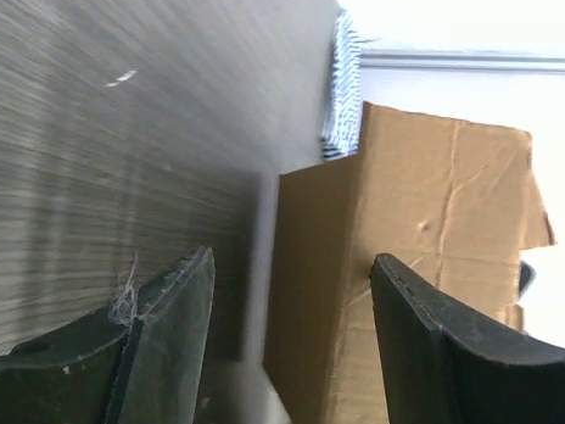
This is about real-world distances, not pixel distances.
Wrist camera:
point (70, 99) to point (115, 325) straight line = 13.2 centimeters
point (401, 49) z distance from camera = 90.9 centimeters
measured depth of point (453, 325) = 8.6 centimeters
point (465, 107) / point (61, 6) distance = 84.9 centimeters
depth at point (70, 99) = 18.9 centimeters
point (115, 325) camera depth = 8.7 centimeters
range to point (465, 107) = 89.8 centimeters
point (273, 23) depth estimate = 43.2 centimeters
